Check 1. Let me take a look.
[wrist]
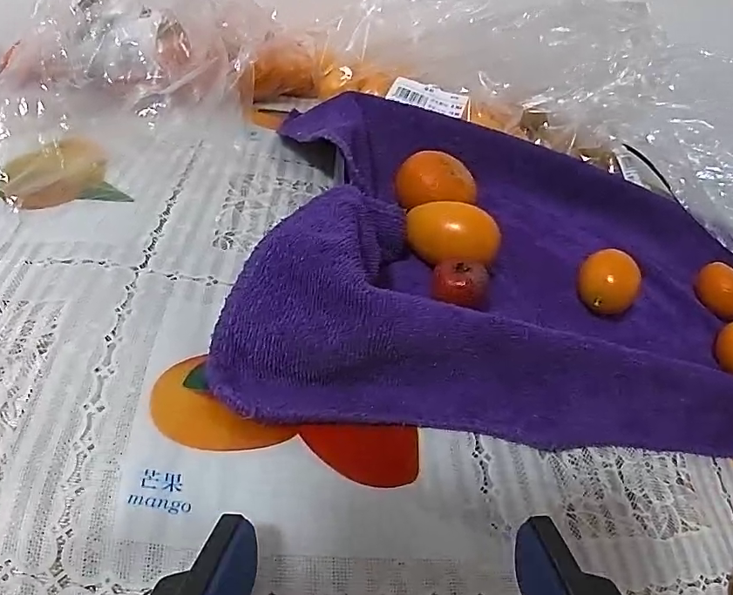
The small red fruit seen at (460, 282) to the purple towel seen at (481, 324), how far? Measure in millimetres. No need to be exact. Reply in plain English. Estimated: 46 millimetres.
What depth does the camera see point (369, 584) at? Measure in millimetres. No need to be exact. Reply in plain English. Estimated at 121 millimetres.
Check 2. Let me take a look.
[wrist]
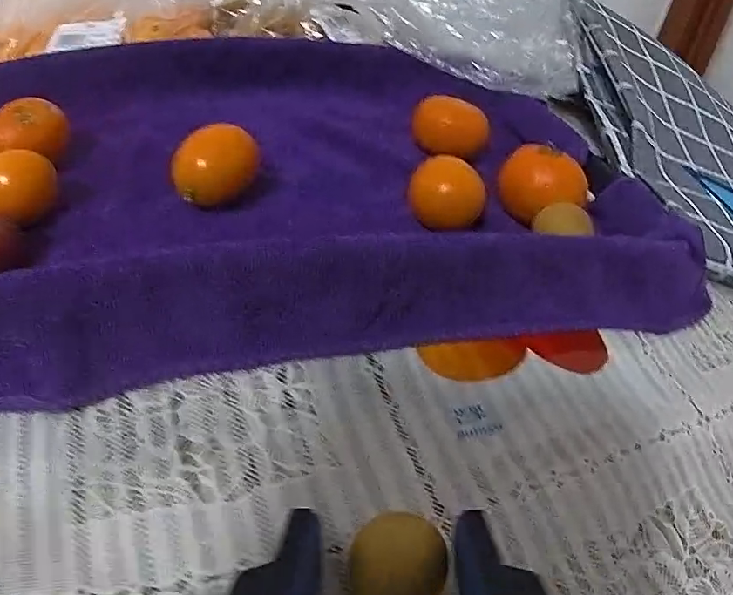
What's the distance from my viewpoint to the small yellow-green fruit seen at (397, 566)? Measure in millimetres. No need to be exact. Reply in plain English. Depth: 101 millimetres.
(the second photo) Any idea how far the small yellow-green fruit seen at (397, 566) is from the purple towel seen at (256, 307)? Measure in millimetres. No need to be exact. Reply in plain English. Roughly 80 millimetres.
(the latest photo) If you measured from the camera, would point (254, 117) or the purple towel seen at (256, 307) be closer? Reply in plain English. The purple towel seen at (256, 307) is the nearer one.
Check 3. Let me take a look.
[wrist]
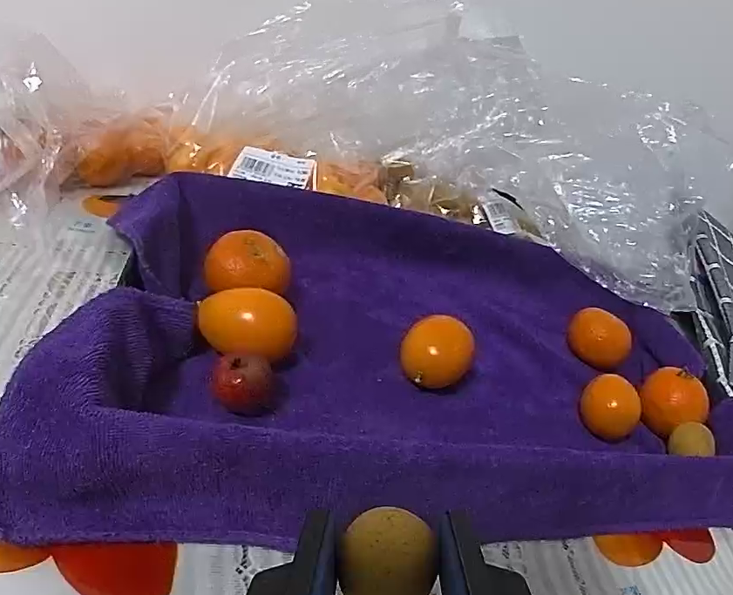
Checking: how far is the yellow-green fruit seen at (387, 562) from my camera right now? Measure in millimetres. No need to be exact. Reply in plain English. Roughly 102 millimetres.
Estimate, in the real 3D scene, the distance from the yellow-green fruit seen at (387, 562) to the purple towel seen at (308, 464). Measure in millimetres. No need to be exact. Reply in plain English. I'd say 51 millimetres.
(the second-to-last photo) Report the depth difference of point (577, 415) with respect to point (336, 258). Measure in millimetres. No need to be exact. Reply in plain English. By about 23 millimetres.
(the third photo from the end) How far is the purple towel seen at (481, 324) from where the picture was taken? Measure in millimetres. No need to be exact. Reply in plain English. The depth is 159 millimetres.
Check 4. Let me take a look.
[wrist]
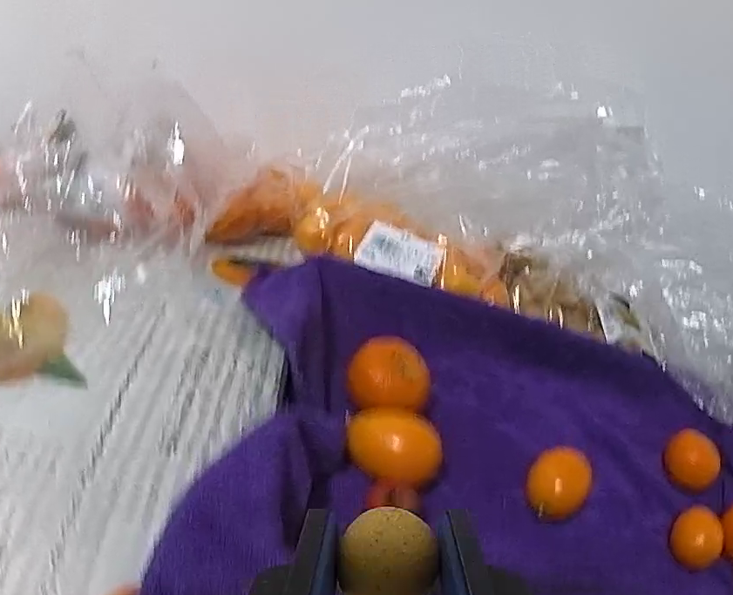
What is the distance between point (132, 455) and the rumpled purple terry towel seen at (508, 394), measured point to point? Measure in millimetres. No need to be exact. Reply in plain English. About 220 millimetres.
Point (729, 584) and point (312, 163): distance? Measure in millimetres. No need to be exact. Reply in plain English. Approximately 403 millimetres.
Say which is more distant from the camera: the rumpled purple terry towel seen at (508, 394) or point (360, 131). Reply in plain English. Point (360, 131) is the more distant one.
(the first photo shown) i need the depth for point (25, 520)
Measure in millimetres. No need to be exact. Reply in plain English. Somewhere near 107 millimetres.
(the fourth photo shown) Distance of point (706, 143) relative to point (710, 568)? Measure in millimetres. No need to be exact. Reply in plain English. approx 420 millimetres
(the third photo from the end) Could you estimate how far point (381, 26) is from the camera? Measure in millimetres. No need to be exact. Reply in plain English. It's roughly 326 millimetres from the lens.
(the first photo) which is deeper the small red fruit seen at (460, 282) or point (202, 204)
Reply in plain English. My answer is point (202, 204).
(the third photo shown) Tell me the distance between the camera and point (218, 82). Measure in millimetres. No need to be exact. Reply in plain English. 383 millimetres, roughly.
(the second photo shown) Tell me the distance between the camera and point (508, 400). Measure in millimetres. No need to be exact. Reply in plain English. Close to 172 millimetres.
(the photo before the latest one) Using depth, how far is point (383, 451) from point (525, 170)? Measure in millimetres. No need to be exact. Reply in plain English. Somewhere around 313 millimetres.
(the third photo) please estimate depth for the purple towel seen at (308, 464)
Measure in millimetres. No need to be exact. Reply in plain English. Looks like 147 millimetres.
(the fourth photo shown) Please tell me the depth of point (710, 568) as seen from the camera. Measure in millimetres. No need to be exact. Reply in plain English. It's about 229 millimetres away.
